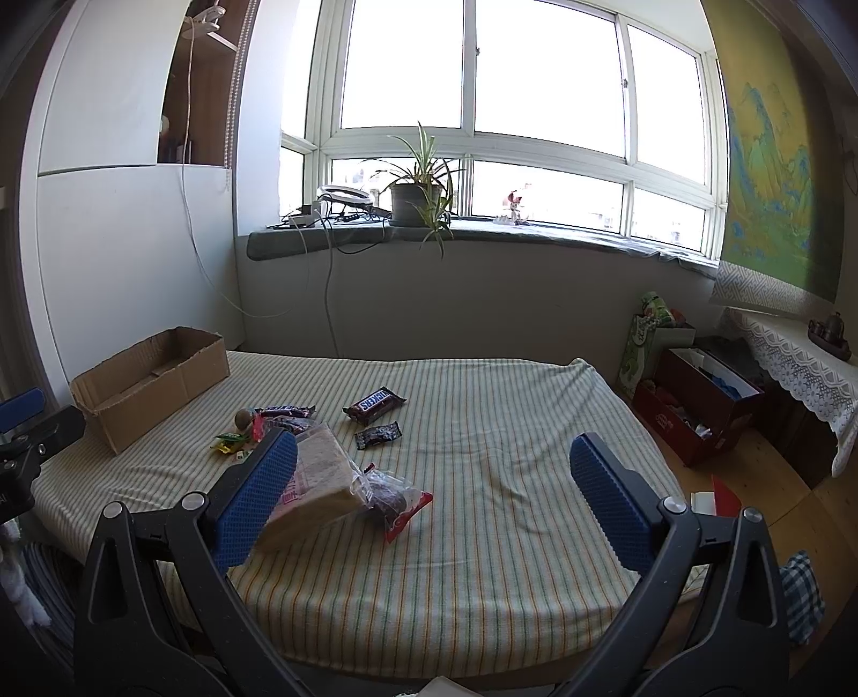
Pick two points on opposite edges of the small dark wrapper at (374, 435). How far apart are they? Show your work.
True span ≈ 5.3 cm
Edges: (355, 441), (400, 429)
Apparent span = √((400 - 355)² + (441 - 429)²) = 47 px
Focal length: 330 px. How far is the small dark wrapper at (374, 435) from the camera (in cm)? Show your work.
Depth = focal length · true span / apparent span = 330 · 5.3 / 47 = 37.2 cm
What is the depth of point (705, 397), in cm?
59.0
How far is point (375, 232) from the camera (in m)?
0.785
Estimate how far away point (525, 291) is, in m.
0.842
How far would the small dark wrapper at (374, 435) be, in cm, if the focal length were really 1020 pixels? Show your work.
Depth = focal length · true span / apparent span = 1020 · 5.3 / 47 = 115.0 cm
